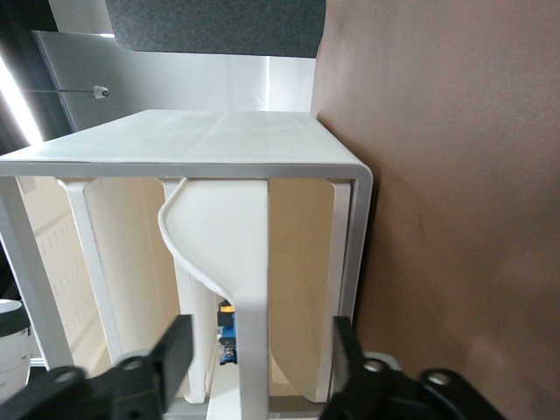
depth reading for the spot at pixel x=400, y=198 = 22.2 cm
farther-by the spot at pixel x=155, y=242 vs the spot at pixel x=116, y=358 = 8.4 cm
camera-to-spot at pixel x=310, y=374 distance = 38.2 cm
foreground pick, the spot at pixel x=500, y=127 vs the spot at pixel x=136, y=294 = the spot at pixel x=500, y=127
the spot at pixel x=463, y=358 distance from lens = 14.6 cm
real distance the spot at pixel x=136, y=294 to the spot at pixel x=463, y=358 = 29.4 cm
